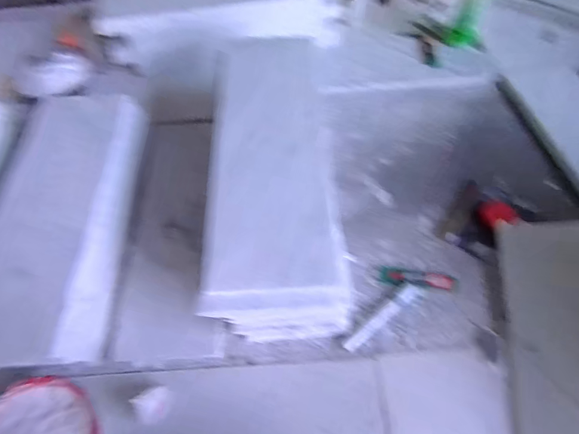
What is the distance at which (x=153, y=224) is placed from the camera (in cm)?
63.4

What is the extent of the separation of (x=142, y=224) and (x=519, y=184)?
0.683m

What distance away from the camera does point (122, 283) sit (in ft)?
1.882

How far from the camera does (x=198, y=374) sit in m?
0.502

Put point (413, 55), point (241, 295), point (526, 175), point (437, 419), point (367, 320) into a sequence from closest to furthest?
point (241, 295), point (437, 419), point (367, 320), point (526, 175), point (413, 55)

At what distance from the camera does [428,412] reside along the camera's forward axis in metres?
0.469

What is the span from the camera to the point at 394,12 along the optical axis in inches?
35.28

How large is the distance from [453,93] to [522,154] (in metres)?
0.199

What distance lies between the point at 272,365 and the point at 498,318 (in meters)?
0.339

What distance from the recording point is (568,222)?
0.580 metres

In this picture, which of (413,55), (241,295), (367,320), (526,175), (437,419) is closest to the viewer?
(241,295)

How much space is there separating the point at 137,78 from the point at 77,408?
2.200 ft

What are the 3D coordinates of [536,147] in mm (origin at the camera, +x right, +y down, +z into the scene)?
(488, -137, 710)

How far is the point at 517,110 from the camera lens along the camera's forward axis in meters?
0.770

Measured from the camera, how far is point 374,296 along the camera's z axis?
550mm

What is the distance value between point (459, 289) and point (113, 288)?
53.4 centimetres

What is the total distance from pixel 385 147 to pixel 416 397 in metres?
0.443

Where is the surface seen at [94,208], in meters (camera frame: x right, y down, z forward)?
(-0.282, -0.013, 0.524)

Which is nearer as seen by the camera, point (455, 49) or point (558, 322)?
point (558, 322)

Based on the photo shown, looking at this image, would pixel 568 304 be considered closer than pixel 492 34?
Yes

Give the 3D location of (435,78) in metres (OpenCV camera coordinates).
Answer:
(0.329, -0.312, 0.811)

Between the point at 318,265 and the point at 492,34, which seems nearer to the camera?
the point at 318,265

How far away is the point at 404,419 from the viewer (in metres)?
0.467
